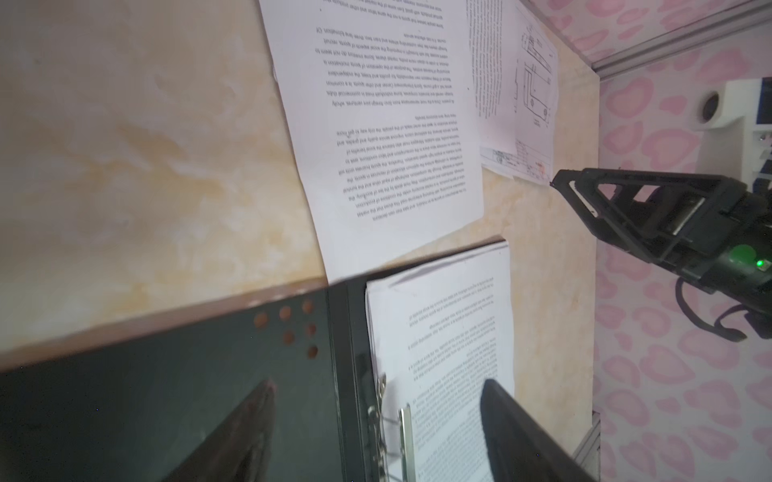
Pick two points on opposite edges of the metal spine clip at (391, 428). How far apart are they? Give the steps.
True span ≈ 3.3 cm
Edge pixels: (372, 430), (412, 426)
Span in pixels = √((412 − 372)² + (430 − 426)²) = 40 px
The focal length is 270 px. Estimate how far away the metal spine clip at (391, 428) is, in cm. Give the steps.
Distance = focal length × true span ÷ span in pixels = 270 × 3.3 ÷ 40 = 22.3 cm
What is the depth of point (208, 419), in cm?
15.0
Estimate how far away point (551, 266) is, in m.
0.438
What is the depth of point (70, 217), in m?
0.120
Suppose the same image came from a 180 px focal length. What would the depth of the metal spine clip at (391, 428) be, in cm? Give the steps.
Distance = focal length × true span ÷ span in pixels = 180 × 3.3 ÷ 40 = 14.8 cm
